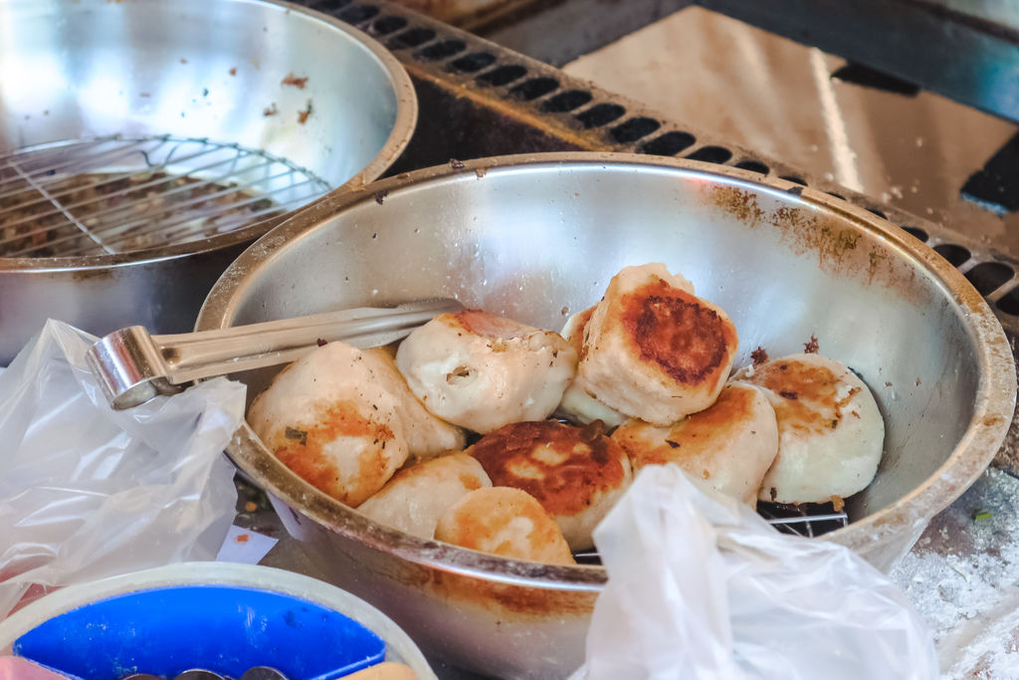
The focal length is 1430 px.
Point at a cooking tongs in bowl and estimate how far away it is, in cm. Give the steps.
Pixel: (239, 347)
Opposite edges: (95, 372), (462, 308)
Size in the image = sqrt((462 - 95)**2 + (372 - 308)**2) = 373 px
Physical size ~ 16.8 cm
Depth = focal length * physical size / size in the image = 1430 * 16.8 / 373 = 64.4 cm
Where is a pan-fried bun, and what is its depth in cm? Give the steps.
Pixel: (486, 369)
Opposite edges: (396, 361), (571, 377)
Size in the image = sqrt((571 - 396)**2 + (377 - 361)**2) = 176 px
Physical size ~ 8.6 cm
Depth = focal length * physical size / size in the image = 1430 * 8.6 / 176 = 69.9 cm
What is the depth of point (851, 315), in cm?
74.4
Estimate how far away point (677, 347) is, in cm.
67.9
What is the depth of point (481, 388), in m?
0.689
